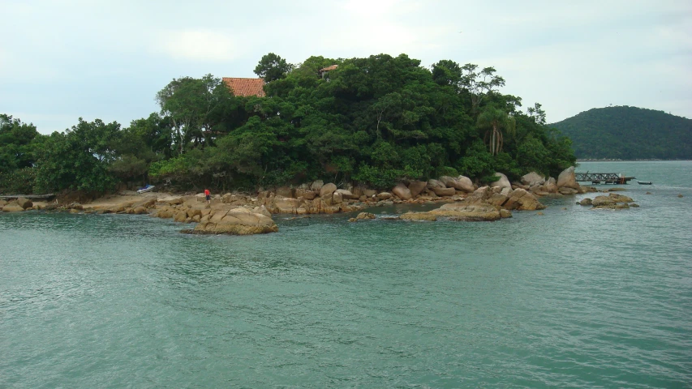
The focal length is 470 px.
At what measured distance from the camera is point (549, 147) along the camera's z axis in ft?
181

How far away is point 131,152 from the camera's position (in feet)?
139

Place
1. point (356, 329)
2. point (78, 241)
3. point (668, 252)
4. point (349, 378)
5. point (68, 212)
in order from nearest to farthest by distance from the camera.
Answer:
point (349, 378), point (356, 329), point (668, 252), point (78, 241), point (68, 212)

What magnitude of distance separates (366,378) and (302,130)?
34.3 metres

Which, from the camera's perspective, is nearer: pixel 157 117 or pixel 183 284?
pixel 183 284

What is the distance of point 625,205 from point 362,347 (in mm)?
31164

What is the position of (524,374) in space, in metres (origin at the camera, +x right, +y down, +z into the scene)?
(3.74, 3.78, 9.80)

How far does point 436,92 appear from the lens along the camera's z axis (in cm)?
4888

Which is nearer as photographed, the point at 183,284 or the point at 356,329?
the point at 356,329

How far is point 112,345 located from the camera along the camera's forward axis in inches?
454

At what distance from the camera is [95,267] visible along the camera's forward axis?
19328mm

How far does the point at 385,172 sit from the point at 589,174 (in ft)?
129

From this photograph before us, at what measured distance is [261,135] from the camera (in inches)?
1596

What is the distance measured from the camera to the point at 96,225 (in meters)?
29.9

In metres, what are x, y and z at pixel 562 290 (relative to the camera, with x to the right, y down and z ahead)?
(7.00, 3.11, 15.14)

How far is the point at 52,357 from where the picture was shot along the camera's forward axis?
432 inches

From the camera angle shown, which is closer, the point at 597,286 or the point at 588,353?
the point at 588,353

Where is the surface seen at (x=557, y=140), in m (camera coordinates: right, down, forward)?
(26.41, -6.73, 58.41)

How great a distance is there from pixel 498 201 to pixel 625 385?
2551 centimetres

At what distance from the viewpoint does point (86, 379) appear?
32.6ft

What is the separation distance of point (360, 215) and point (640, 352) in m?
21.5

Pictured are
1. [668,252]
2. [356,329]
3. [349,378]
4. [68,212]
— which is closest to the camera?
[349,378]

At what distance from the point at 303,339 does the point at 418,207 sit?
26.4 meters
